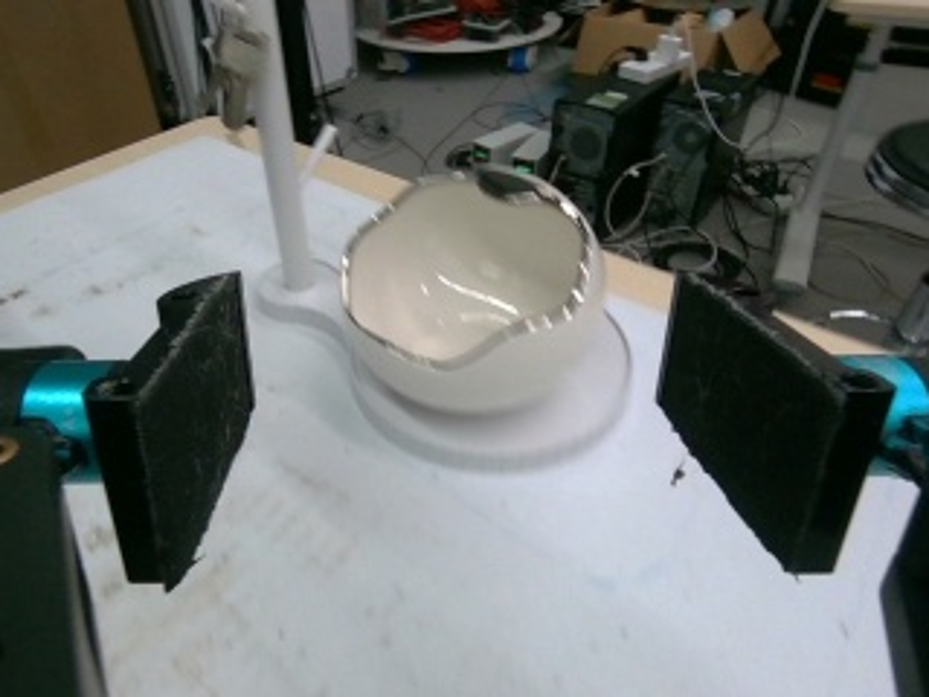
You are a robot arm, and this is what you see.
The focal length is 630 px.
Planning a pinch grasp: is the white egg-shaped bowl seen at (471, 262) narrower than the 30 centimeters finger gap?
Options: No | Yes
Yes
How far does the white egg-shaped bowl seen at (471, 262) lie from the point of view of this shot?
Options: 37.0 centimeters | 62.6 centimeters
37.0 centimeters
